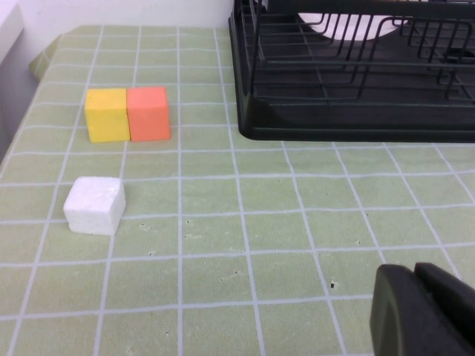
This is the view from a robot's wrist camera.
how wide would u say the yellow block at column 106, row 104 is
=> About 35 millimeters.
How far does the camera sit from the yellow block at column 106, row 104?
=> About 403 millimeters.
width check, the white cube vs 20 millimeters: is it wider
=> Yes.
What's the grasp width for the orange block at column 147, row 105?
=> About 36 millimeters.
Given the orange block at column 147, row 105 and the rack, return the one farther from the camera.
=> The rack.
